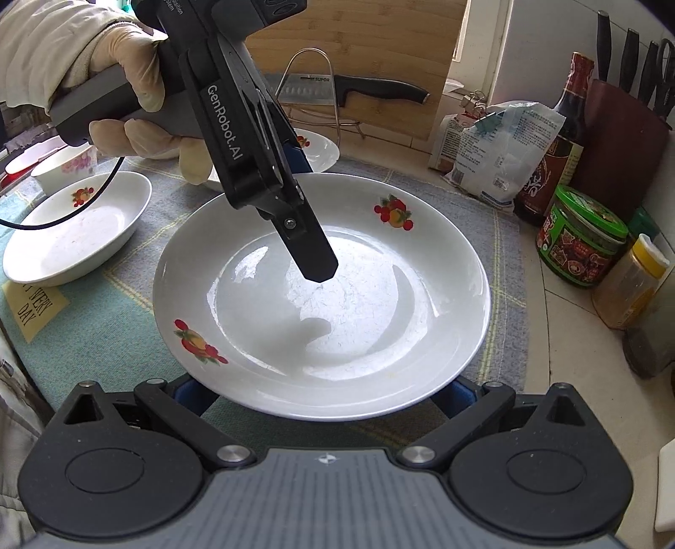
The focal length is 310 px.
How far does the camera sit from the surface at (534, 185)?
About 312 mm
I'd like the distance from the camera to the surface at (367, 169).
About 380 mm
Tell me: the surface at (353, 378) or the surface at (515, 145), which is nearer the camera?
The surface at (353, 378)
